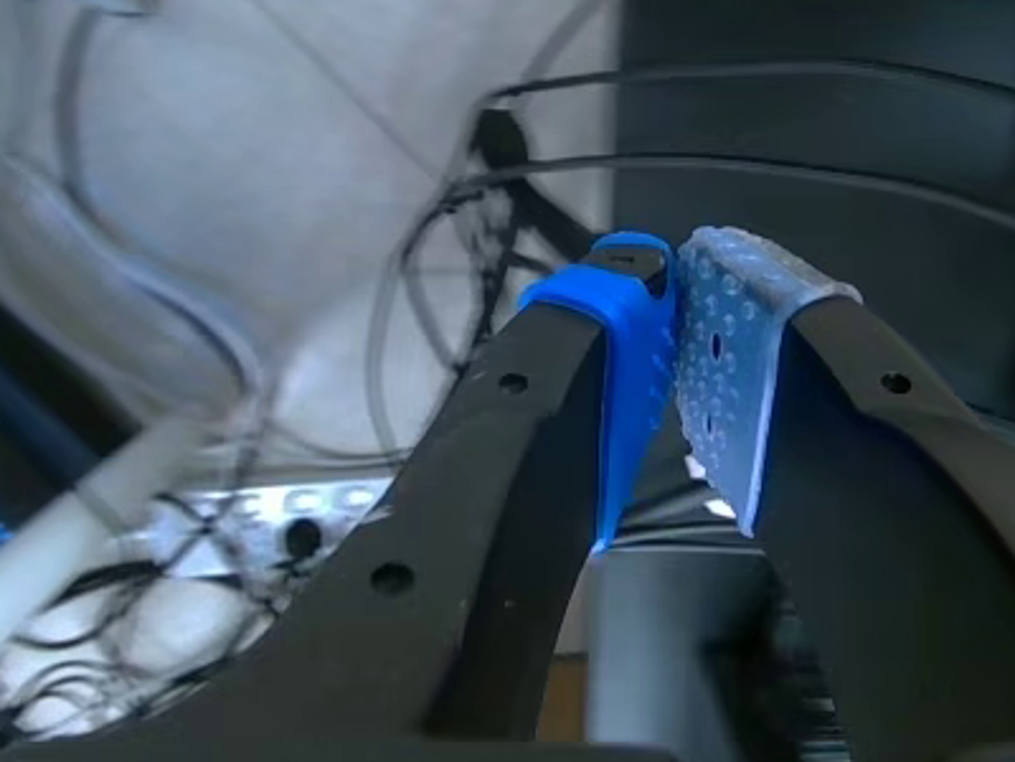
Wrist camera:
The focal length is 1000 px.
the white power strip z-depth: 83.1 cm
